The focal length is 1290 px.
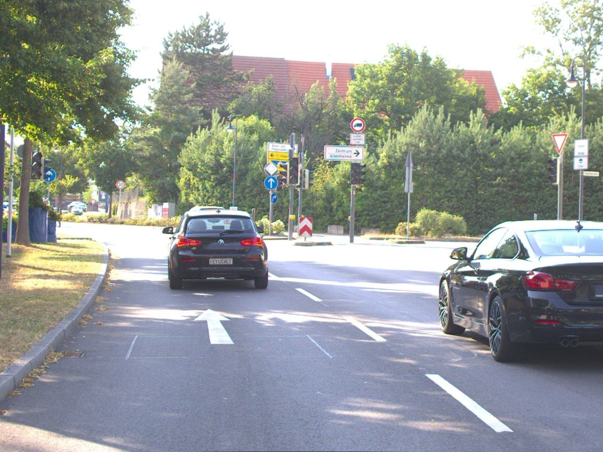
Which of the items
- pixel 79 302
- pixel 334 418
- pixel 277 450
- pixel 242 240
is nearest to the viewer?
pixel 277 450

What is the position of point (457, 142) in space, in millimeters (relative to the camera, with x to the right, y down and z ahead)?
(8480, -4534, 70299)

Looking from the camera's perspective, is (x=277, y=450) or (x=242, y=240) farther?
(x=242, y=240)

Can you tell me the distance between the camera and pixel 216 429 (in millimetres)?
8870

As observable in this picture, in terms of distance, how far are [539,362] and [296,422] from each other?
3.63 metres

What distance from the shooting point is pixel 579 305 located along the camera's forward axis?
37.3ft

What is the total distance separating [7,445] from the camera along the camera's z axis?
8.23 meters

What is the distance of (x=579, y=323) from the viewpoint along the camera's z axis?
1144 cm

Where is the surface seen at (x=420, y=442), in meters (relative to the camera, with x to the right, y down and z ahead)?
(0.78, 1.41, 8.46)

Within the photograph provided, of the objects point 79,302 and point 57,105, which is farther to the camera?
point 57,105

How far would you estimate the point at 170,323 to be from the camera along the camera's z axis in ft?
55.0

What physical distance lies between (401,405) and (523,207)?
60612 mm

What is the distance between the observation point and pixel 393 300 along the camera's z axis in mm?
20982

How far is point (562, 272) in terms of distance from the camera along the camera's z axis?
37.6ft

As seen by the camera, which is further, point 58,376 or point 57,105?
point 57,105

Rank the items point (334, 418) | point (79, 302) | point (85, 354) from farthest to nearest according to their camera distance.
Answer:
point (79, 302) → point (85, 354) → point (334, 418)

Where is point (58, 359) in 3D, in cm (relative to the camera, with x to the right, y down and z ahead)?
(-236, 129, 1256)

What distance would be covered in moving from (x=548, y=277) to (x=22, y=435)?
534cm

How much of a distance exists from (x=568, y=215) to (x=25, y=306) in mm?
53966

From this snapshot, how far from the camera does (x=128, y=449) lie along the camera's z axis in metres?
8.13

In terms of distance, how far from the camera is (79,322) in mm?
15415

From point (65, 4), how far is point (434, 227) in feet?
152

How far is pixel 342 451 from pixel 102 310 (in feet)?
35.4
